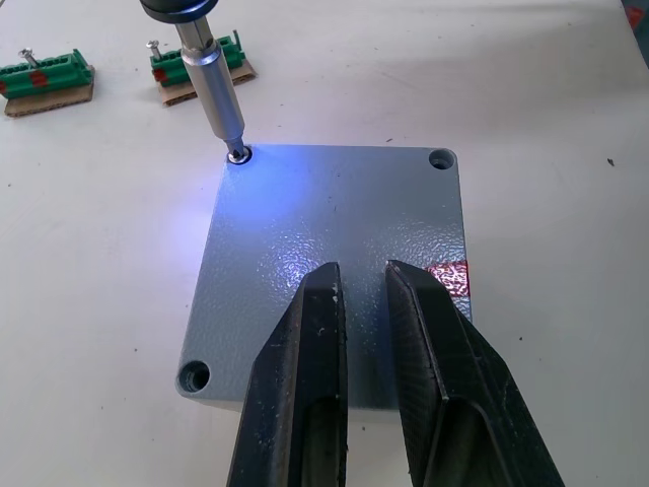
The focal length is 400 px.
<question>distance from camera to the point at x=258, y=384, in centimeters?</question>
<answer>It's roughly 6.5 cm from the lens.</answer>
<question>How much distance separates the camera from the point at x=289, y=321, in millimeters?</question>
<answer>That's 81 mm.</answer>
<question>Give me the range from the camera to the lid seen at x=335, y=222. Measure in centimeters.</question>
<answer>Close to 11.5 cm.</answer>
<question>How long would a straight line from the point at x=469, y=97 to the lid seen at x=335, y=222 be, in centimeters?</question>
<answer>13.9 cm</answer>
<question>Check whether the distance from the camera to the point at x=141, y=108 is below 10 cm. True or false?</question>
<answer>False</answer>
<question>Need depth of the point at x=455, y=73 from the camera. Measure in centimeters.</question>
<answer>About 21.8 cm from the camera.</answer>
